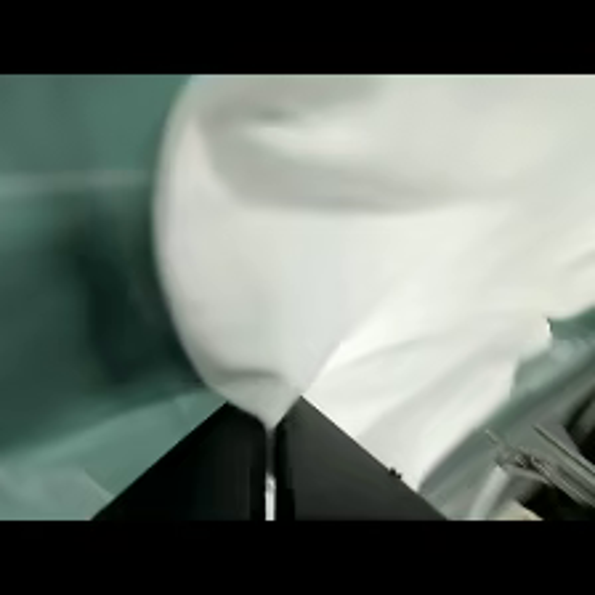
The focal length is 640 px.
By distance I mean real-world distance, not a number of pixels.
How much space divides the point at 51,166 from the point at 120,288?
0.101 feet

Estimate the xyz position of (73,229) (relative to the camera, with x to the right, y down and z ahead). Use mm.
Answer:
(-35, -14, 111)

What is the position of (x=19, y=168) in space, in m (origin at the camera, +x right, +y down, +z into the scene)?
(-0.040, -0.022, 0.099)

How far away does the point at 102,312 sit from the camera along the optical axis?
12.6 centimetres

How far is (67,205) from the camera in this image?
0.353 feet

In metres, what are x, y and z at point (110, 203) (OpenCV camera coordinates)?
(-0.029, -0.019, 0.113)

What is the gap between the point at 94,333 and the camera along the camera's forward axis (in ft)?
0.42

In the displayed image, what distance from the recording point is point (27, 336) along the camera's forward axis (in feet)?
0.39

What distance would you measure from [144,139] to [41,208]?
0.02 metres

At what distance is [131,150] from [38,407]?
57mm

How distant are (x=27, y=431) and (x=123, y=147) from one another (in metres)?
0.06

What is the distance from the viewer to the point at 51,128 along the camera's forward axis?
98 mm

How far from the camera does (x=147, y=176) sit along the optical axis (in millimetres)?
114

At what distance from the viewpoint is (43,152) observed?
0.327ft

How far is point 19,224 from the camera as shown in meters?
0.10

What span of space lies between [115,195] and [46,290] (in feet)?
0.07

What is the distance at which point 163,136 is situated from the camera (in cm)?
11.1

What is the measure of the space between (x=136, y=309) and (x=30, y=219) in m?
0.03
